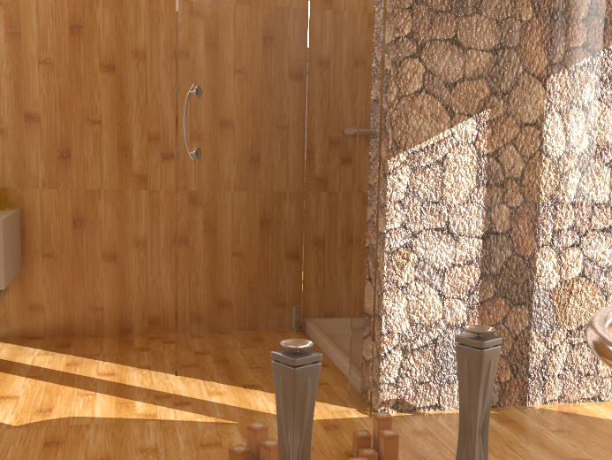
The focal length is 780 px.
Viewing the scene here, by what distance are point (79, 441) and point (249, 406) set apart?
0.58 m

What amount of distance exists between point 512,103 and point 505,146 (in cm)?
14

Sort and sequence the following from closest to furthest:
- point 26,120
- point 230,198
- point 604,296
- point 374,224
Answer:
1. point 374,224
2. point 604,296
3. point 230,198
4. point 26,120

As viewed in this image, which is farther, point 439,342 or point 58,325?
point 58,325

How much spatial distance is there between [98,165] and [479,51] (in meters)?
1.79

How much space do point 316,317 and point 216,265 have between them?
87 centimetres

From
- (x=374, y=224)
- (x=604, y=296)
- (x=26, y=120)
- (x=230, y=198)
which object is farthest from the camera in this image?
(x=26, y=120)

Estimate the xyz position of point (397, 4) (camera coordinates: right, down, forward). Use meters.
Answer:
(0.28, -0.69, 2.41)

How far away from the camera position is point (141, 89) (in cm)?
348

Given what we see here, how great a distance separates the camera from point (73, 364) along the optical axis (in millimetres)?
3062

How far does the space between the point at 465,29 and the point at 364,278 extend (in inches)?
33.6

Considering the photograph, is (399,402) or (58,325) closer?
(399,402)

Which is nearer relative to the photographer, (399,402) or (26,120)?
(399,402)

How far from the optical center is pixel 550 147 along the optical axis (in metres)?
2.57

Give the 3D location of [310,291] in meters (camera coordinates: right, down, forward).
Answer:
(0.02, 0.29, 3.75)

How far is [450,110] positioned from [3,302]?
2147mm

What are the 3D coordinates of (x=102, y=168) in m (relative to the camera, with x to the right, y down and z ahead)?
(-0.90, -0.27, 3.48)

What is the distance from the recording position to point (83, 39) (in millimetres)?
3401

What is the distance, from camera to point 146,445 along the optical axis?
2265 millimetres

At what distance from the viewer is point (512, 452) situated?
2.27 metres

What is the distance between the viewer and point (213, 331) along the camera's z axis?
305 centimetres

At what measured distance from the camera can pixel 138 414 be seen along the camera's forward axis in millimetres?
2521

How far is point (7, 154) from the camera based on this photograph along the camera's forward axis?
11.1 ft
